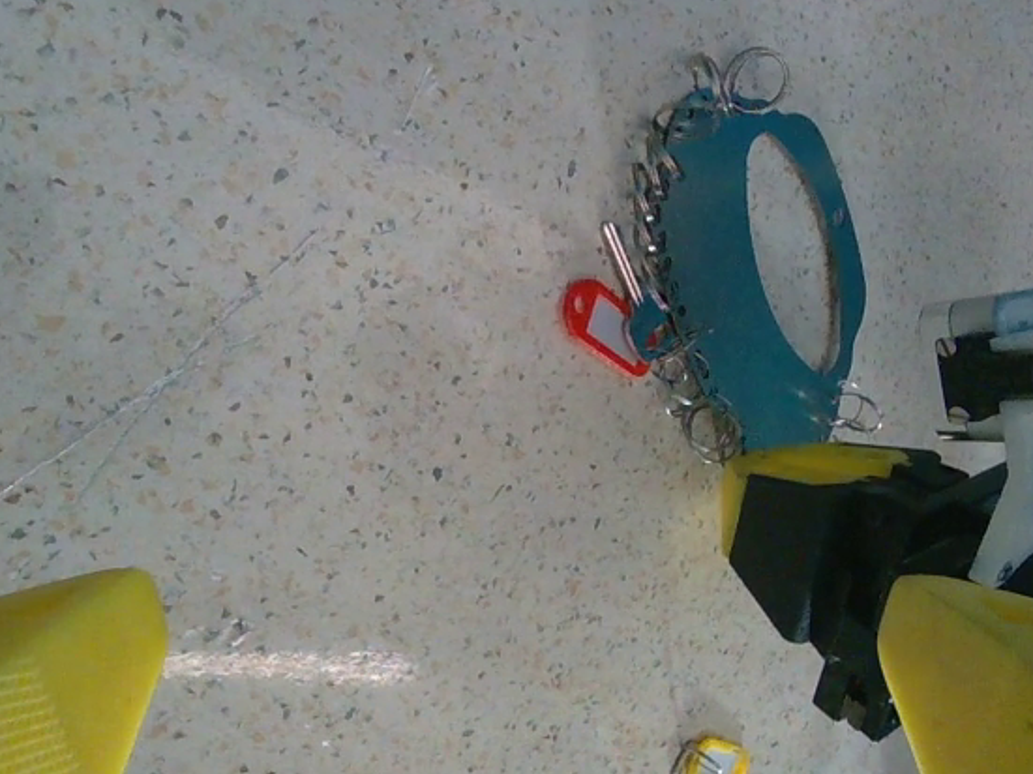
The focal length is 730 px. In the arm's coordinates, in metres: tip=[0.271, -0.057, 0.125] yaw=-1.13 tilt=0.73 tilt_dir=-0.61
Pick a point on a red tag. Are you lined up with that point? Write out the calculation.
Red tag: at (595, 310)
Spot straight below the gripper: (243, 428)
Gap right in the picture ≈ 0.116 m
Gap up in the picture ≈ 0.024 m
Picture right, in the arm's axes = (cos(yaw), sin(yaw)) = (cos(-1.13), sin(-1.13)) = (0.427, -0.904)
Picture up, in the arm's axes = (-sin(yaw), cos(yaw)) = (0.904, 0.427)
Move = gap right × picture right + gap up × picture up = 0.116 × (0.427, -0.904) + 0.024 × (0.904, 0.427) = (0.071, -0.095) m
Target = tip + move = (0.271, -0.057) + (0.071, -0.095) = (0.342, -0.152) m
Distance to move = √(0.071² + (-0.095)²) = 0.119 m
Lined up (within 0.02 m)? 0.119 ≥ 0.02, so no
